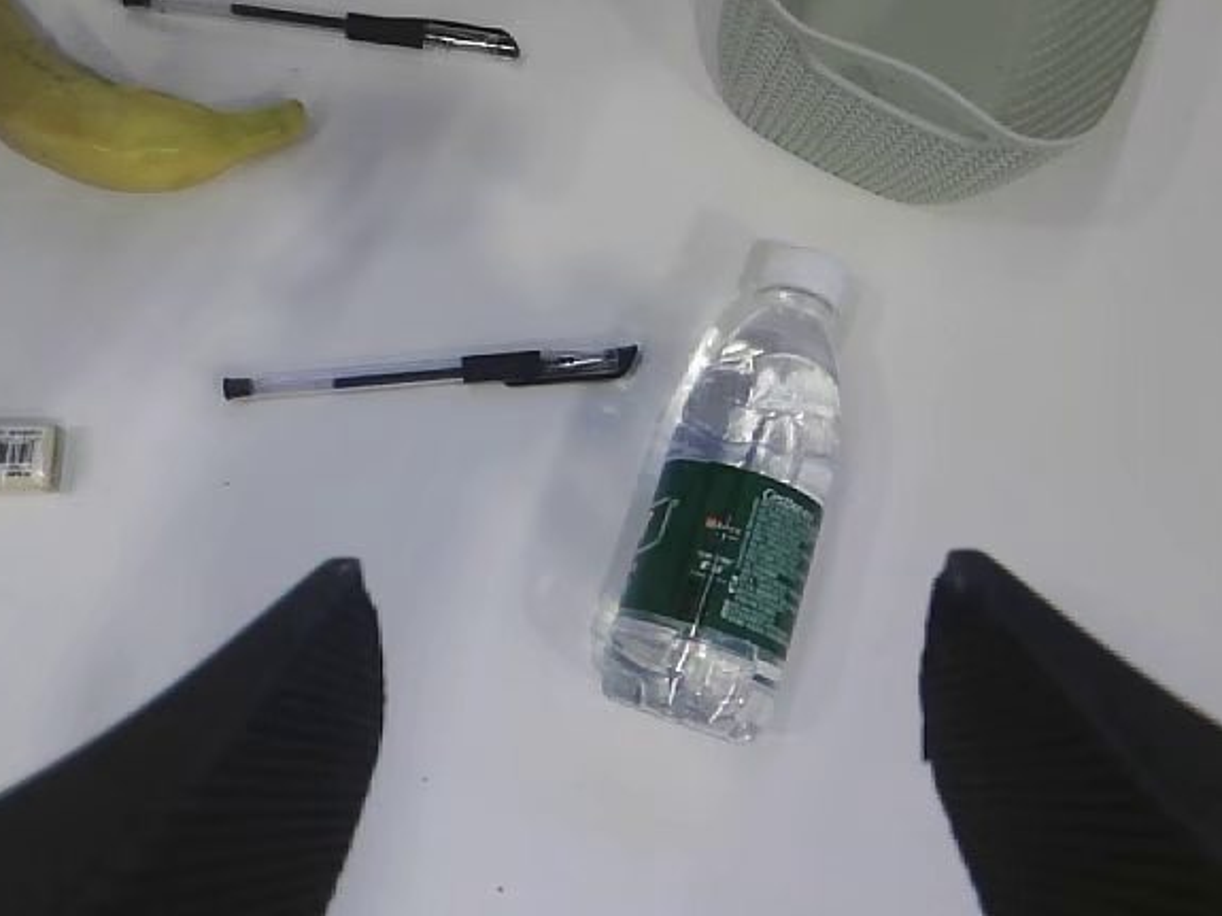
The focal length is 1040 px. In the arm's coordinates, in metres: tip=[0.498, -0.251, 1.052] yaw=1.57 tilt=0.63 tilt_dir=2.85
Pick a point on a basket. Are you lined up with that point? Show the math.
Basket: pixel (925, 45)
Where the gripper would land if it went straight down: (483, 559)
Error right in the image ≈ 0.200 m
Error up in the image ≈ 0.230 m
Image right, in the arm's axes = (cos(yaw), sin(yaw)) = (cos(1.57), sin(1.57)) = (0.001, 1.000)
Image up, in the arm's axes = (-sin(yaw), cos(yaw)) = (-1.000, 0.001)
Move = error right × image right + error up × image up = 0.200 × (0.001, 1.000) + 0.230 × (-1.000, 0.001) = (-0.230, 0.200) m
New position = tip + move = (0.498, -0.251) + (-0.230, 0.200) = (0.268, -0.051) m
Distance to move = √((-0.230)² + 0.200²) = 0.305 m
Lined up (within 0.02 m)? 0.305 ≥ 0.02, so no
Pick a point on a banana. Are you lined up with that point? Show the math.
Banana: pixel (109, 134)
Where the gripper would land if it went straight down: (483, 559)
Error right in the image ≈ -0.130 m
Error up in the image ≈ 0.146 m
Image right, in the arm's axes = (cos(yaw), sin(yaw)) = (cos(1.57), sin(1.57)) = (0.001, 1.000)
Image up, in the arm's axes = (-sin(yaw), cos(yaw)) = (-1.000, 0.001)
Move = error right × image right + error up × image up = -0.130 × (0.001, 1.000) + 0.146 × (-1.000, 0.001) = (-0.146, -0.130) m
New position = tip + move = (0.498, -0.251) + (-0.146, -0.130) = (0.352, -0.381) m
Distance to move = √((-0.146)² + (-0.130)²) = 0.195 m
Lined up (within 0.02 m)? 0.195 ≥ 0.02, so no
